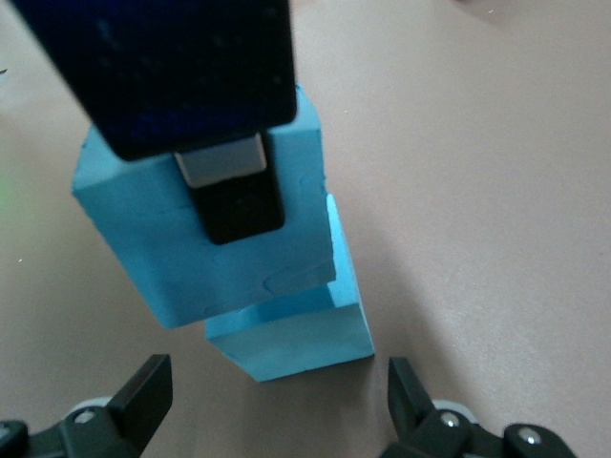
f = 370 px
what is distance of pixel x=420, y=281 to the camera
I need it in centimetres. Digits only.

20.5

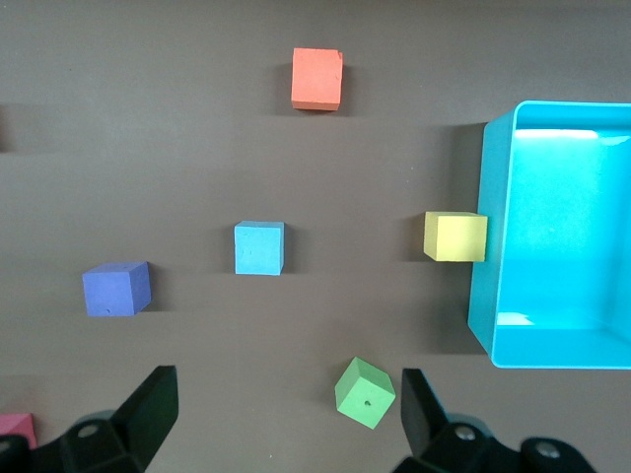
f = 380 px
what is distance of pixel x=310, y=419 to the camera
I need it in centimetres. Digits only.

59.8

